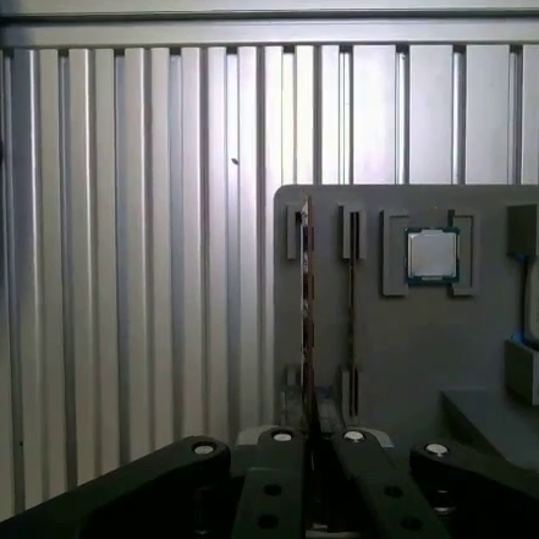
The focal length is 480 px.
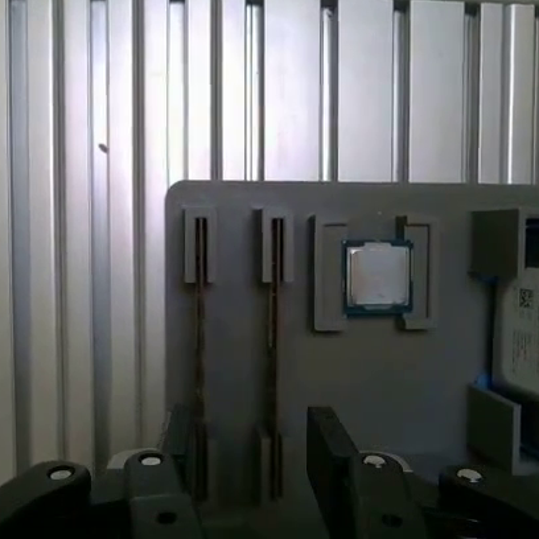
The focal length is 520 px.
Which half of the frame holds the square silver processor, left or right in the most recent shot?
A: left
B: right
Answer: B: right
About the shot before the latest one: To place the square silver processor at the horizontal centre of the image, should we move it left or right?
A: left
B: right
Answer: A: left
